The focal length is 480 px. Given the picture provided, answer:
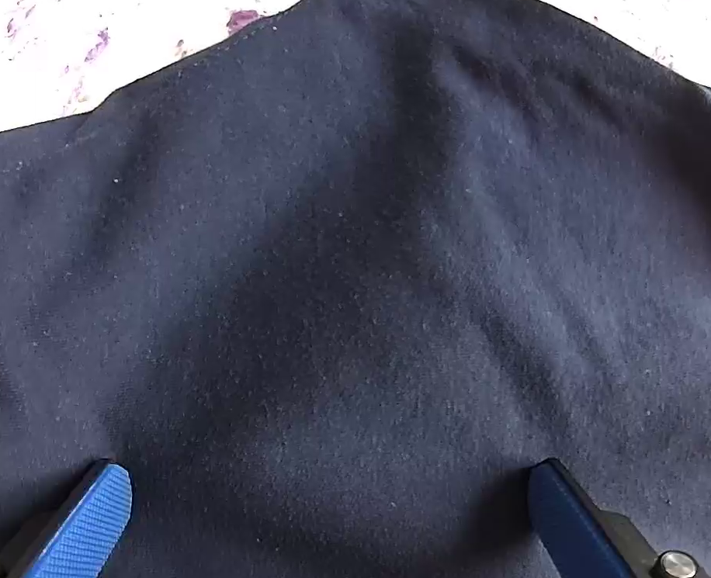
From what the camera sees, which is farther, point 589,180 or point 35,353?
point 589,180

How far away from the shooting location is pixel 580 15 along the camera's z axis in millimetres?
156

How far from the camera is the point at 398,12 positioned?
0.13m

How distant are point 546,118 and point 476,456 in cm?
9.5

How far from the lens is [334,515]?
9.2 centimetres

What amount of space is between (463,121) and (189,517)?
11.7 centimetres

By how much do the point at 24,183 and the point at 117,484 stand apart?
0.276 ft

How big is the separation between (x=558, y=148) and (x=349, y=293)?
0.07m

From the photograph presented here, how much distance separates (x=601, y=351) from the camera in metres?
0.11

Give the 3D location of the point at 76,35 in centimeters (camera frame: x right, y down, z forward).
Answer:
(-9.5, -9.1, 12.8)

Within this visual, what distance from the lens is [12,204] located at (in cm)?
10.2

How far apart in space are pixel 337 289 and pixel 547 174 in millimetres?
66

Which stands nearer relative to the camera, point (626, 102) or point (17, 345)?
point (17, 345)

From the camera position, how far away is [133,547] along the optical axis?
0.09m

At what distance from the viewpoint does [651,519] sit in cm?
9.9

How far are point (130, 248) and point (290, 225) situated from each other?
39 mm

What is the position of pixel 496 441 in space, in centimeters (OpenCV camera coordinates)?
(3.2, 3.4, 10.0)

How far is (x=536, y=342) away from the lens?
0.11m

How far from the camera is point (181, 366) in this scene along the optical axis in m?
0.10

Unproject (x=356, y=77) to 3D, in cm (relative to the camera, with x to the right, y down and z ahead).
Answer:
(0.1, -5.8, 12.1)

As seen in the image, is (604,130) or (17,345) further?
(604,130)
